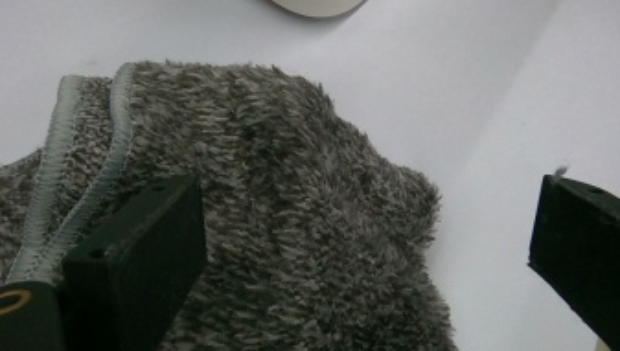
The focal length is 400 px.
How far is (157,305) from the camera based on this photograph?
7.0cm

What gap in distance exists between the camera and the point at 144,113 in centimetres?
11.9

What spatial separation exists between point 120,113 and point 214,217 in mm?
39

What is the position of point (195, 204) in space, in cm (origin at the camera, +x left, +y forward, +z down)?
(2.3, 8.4, 0.6)

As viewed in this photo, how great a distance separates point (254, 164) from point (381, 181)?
0.045 m

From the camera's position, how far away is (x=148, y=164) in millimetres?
110

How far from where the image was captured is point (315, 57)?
208mm

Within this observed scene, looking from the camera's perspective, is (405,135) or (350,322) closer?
(350,322)

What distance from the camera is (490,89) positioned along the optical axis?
215mm

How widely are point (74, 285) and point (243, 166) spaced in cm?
7.3

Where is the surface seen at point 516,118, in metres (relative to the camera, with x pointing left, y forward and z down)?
(-0.112, 0.209, -0.031)

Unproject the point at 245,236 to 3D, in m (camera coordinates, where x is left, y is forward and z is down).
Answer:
(0.017, 0.111, 0.017)

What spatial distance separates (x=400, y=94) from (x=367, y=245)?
0.113 meters

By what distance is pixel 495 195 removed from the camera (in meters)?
0.188

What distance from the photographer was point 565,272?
8.5 cm

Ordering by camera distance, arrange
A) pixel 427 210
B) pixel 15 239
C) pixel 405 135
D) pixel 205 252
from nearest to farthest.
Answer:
pixel 205 252 < pixel 15 239 < pixel 427 210 < pixel 405 135

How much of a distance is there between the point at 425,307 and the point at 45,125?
16.9cm

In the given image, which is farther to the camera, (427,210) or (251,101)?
(427,210)

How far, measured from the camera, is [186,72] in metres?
0.133

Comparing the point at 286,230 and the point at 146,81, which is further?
the point at 146,81

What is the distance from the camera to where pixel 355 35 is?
0.218m

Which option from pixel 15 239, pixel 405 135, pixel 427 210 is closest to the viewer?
pixel 15 239

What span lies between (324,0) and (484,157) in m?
0.112
